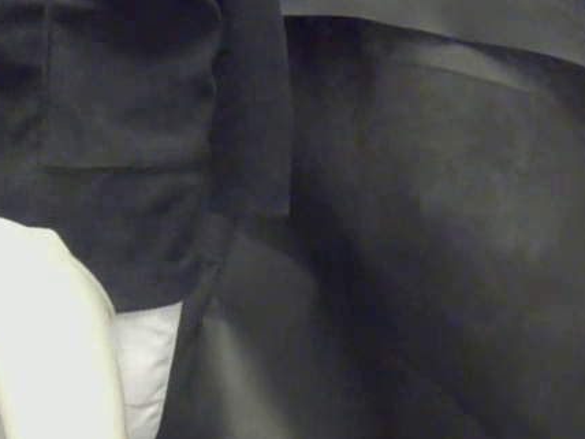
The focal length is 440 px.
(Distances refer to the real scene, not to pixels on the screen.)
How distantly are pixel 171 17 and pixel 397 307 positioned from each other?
1.293ft

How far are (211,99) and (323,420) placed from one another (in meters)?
0.504

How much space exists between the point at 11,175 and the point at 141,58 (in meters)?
0.093

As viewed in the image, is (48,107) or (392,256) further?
(392,256)

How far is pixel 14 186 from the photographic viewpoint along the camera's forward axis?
0.551 feet

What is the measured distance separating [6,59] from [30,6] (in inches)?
1.37

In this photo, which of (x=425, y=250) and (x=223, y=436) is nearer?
(x=425, y=250)

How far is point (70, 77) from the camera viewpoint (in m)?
0.177

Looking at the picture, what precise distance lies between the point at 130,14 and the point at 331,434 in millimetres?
573

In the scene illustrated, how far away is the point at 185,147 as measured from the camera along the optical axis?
0.717 ft

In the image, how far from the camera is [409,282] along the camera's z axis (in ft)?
1.544

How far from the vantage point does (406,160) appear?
467mm

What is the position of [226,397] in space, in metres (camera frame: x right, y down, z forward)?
(-0.100, 0.347, 0.699)

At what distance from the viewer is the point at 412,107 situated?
0.454 m

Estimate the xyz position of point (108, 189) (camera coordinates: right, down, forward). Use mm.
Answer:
(-85, -18, 196)

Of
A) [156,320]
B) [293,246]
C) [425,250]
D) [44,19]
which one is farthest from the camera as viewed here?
[293,246]

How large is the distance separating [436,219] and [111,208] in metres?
0.344

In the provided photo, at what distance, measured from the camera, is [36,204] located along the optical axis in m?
0.175

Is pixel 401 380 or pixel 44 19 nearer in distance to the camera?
pixel 44 19

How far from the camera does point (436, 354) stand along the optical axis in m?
0.437

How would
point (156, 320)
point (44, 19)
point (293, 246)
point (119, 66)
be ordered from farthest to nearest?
1. point (293, 246)
2. point (156, 320)
3. point (119, 66)
4. point (44, 19)

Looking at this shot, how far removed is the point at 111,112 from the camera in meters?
0.191

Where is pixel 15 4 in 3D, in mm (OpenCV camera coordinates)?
(-104, -125, 154)
